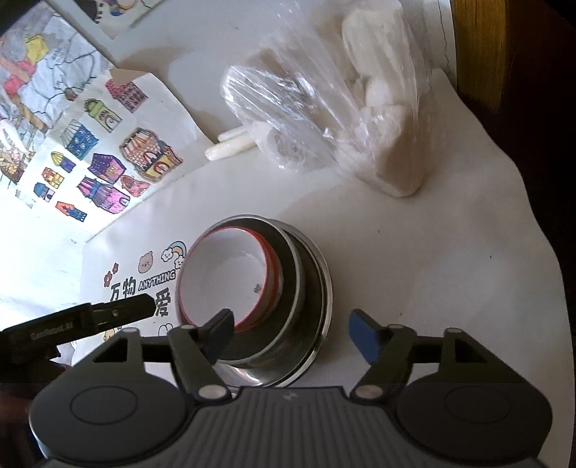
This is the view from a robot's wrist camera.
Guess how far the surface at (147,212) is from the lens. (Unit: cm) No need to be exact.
42 cm
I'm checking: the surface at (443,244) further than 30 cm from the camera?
No
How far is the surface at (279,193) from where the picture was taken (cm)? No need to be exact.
31 cm
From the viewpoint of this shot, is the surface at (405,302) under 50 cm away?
Yes
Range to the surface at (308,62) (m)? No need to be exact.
0.17 m
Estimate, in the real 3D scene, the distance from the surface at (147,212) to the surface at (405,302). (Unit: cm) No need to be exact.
43 cm
